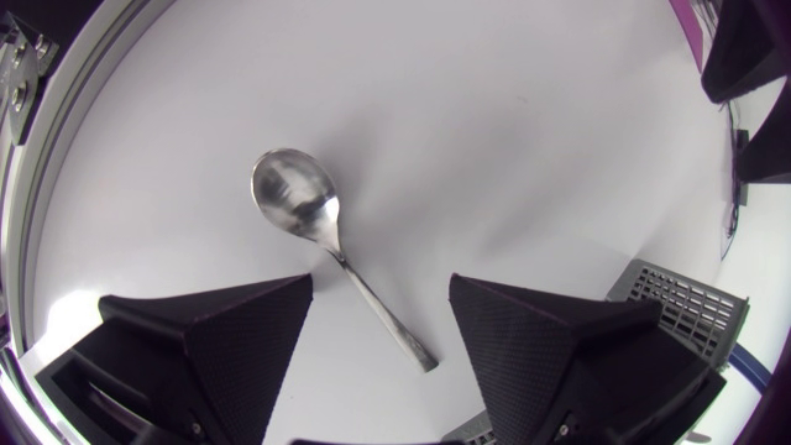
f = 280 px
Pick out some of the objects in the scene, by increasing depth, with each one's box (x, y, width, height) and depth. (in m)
- silver metal spoon: [251, 148, 188, 224], 0.094 m
- gray plastic basket: [442, 410, 55, 35], 0.138 m

